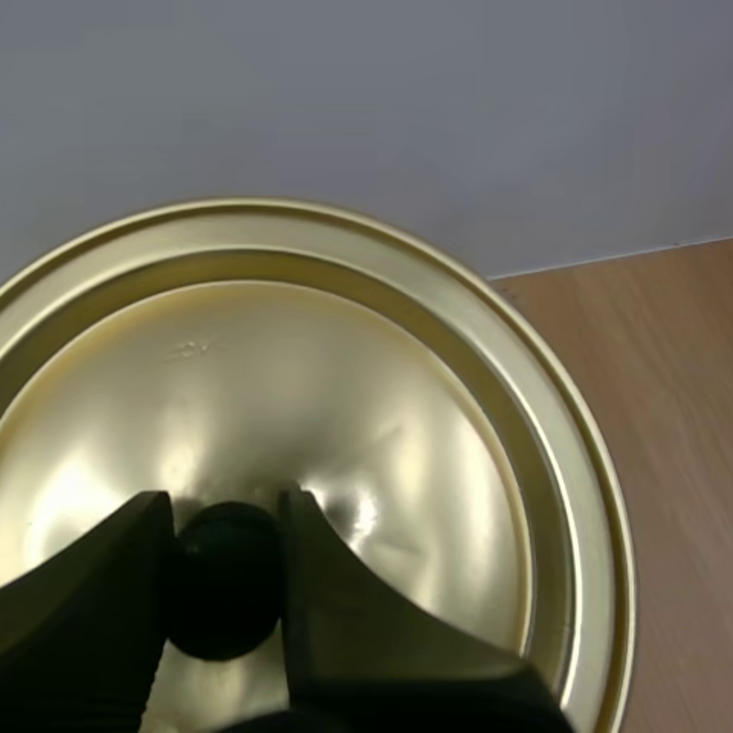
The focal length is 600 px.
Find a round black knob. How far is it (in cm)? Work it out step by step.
Pixel: (226, 596)
Endpoints: (224, 503), (224, 660)
Span in the image = 660 - 503 = 157 px
True span ≈ 3.0 cm
Depth = focal length × true span / span in the image = 600 × 3.0 / 157 = 11.5 cm
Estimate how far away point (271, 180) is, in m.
0.212
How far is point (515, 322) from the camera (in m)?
0.134
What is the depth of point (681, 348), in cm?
28.8
